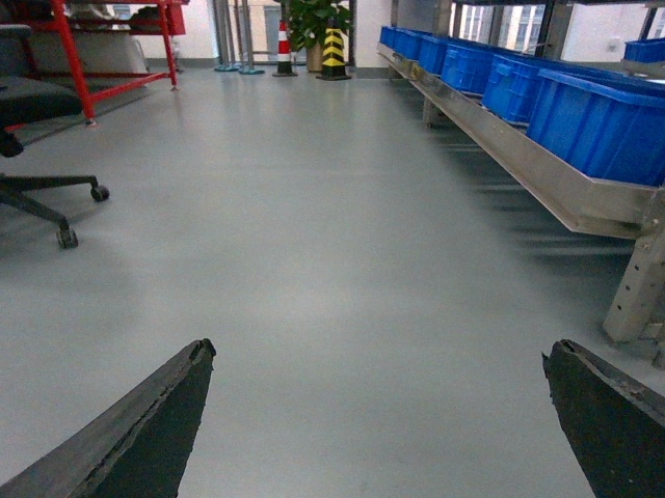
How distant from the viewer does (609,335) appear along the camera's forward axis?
0.916 meters

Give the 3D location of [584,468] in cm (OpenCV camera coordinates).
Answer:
(5.2, 4.5, 8.8)

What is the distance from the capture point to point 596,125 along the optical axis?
80.2 centimetres

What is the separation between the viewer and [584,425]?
0.086 metres

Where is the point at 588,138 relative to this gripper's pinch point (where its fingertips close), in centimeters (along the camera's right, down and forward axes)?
(48.9, -25.9, 72.4)

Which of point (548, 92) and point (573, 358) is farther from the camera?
point (548, 92)

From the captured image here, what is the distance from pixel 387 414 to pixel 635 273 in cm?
57.0

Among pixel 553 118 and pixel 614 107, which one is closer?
pixel 614 107

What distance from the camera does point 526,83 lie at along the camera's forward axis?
1159mm

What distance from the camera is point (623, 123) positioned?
29.78 inches

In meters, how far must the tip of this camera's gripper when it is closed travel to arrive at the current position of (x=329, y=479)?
0.646

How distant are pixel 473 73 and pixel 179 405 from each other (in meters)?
1.723

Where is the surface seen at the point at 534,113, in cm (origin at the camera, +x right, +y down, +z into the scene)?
(48.9, -35.9, 103.6)

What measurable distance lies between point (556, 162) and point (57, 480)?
3.216 ft

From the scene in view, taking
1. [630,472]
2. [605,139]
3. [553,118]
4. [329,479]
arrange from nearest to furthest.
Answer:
[630,472]
[329,479]
[605,139]
[553,118]

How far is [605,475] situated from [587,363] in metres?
0.022

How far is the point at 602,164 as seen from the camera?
0.801 m

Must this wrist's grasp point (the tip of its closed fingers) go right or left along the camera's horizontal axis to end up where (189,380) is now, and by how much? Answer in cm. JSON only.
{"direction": "left", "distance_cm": 4.1}

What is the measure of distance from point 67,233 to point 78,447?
1446mm

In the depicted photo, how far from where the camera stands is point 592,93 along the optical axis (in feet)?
2.681

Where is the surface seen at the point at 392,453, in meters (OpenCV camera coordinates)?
(0.090, 0.330, 0.694)

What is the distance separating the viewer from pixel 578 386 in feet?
0.284

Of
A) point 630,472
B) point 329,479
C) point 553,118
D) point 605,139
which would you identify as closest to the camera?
point 630,472

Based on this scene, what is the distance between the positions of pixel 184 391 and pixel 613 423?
0.085 metres

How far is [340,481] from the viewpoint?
2.142 ft

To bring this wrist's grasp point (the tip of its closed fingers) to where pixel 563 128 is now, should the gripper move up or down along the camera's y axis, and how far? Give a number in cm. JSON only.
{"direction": "up", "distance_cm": 30.7}

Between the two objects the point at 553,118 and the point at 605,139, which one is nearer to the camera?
the point at 605,139
